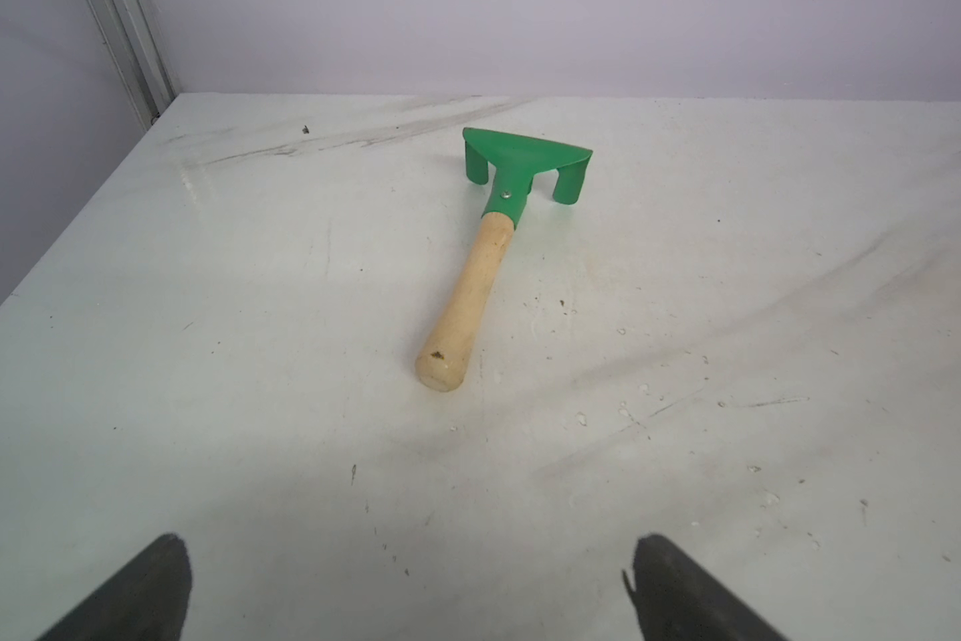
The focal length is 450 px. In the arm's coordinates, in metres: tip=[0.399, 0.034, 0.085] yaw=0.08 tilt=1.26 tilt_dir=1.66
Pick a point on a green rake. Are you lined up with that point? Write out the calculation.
Green rake: at (467, 286)
Where the gripper would land if it went straight down: (423, 638)
Error right in the image ≈ 0.022 m
Error up in the image ≈ 0.121 m
Image right, in the arm's axes = (cos(yaw), sin(yaw)) = (cos(0.08), sin(0.08)) = (0.997, 0.080)
Image up, in the arm's axes = (-sin(yaw), cos(yaw)) = (-0.080, 0.997)
Move = error right × image right + error up × image up = 0.022 × (0.997, 0.080) + 0.121 × (-0.080, 0.997) = (0.012, 0.122) m
New position = tip + move = (0.399, 0.034) + (0.012, 0.122) = (0.411, 0.156) m
Distance to move = √(0.012² + 0.122²) = 0.123 m
Lined up (within 0.02 m)? 0.123 ≥ 0.02, so no
